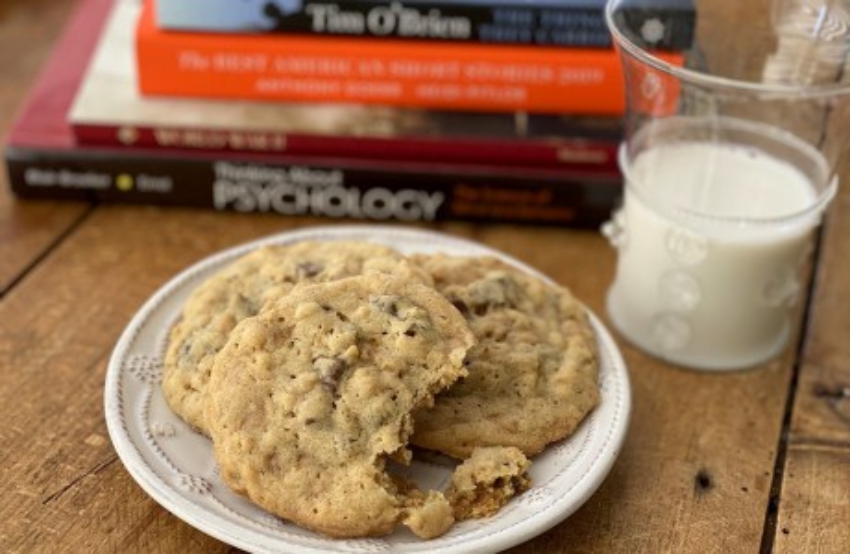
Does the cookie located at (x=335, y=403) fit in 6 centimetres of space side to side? No
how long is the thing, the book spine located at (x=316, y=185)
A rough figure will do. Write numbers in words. Twenty-five centimetres
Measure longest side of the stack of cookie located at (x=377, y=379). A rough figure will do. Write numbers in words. Fourteen centimetres
